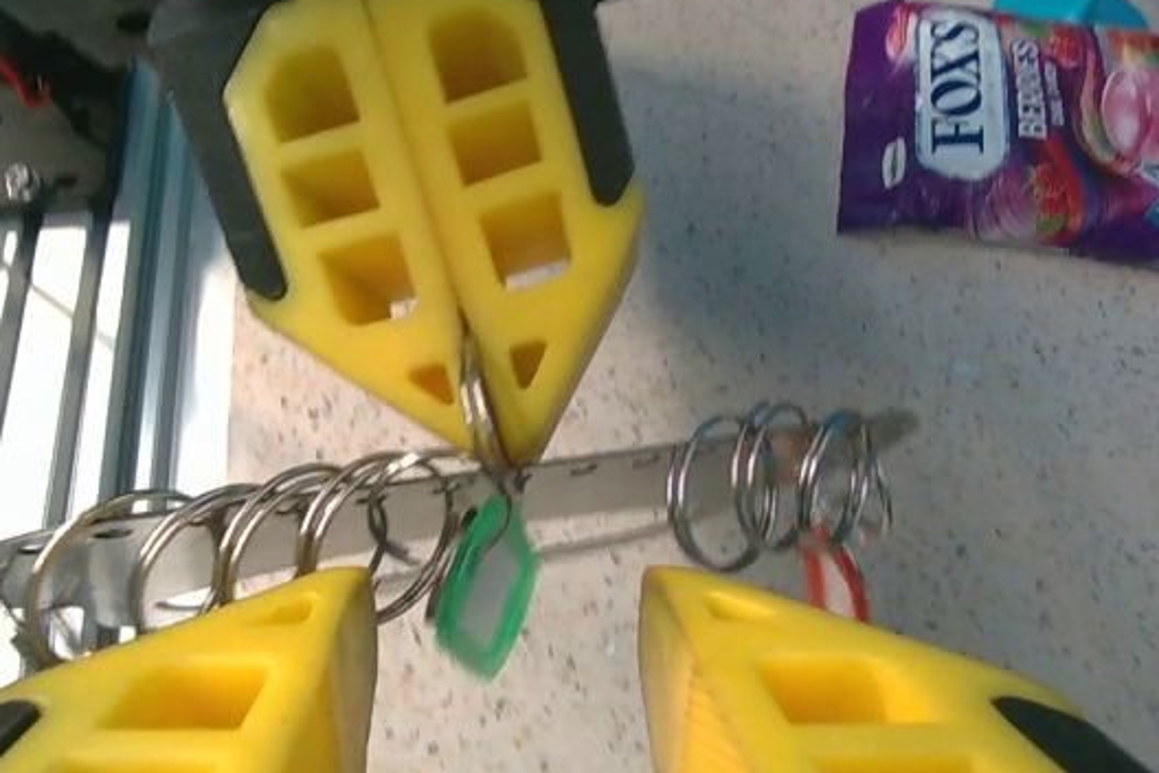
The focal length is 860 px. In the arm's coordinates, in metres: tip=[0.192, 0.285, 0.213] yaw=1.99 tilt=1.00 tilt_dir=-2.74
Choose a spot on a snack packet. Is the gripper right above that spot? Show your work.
Snack packet: pixel (1002, 128)
Spot straight below the gripper: (497, 740)
Error right in the image ~ 0.208 m
Error up in the image ~ 0.219 m
Image right, in the arm's axes = (cos(yaw), sin(yaw)) = (cos(1.99), sin(1.99)) = (-0.407, 0.913)
Image up, in the arm's axes = (-sin(yaw), cos(yaw)) = (-0.913, -0.407)
Move = error right * image right + error up * image up = 0.208 * (-0.407, 0.913) + 0.219 * (-0.913, -0.407) = (-0.285, 0.101) m
Goal = tip + move = (0.192, 0.285) + (-0.285, 0.101) = (-0.093, 0.386) m
Distance to move = sqrt((-0.285)**2 + 0.101**2) = 0.302 m
Lined up (within 0.02 m)? 0.302 >= 0.02, so no
